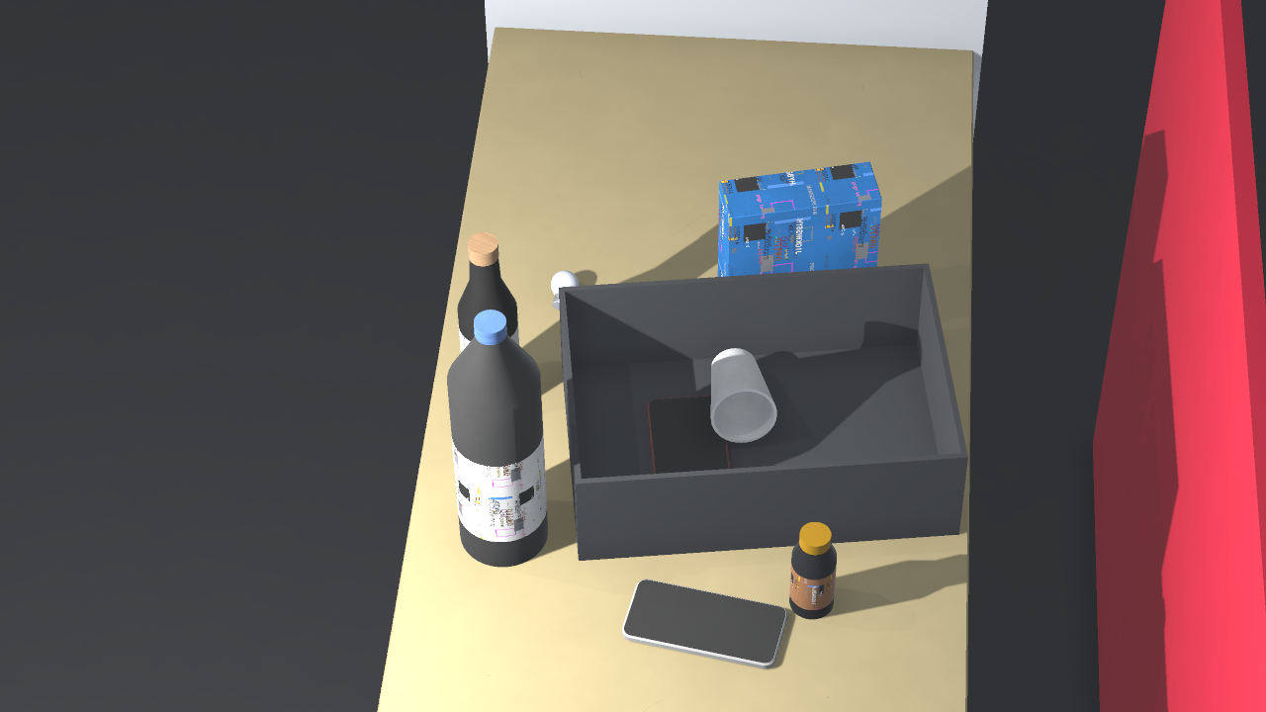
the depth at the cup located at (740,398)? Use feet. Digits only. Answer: 10.0
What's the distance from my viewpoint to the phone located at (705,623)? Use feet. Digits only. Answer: 9.4
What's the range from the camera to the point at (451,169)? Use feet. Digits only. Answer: 14.1
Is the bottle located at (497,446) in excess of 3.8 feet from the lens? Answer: Yes
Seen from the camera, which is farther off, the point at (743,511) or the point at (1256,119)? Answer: point at (1256,119)
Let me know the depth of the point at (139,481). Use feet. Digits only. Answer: 12.8
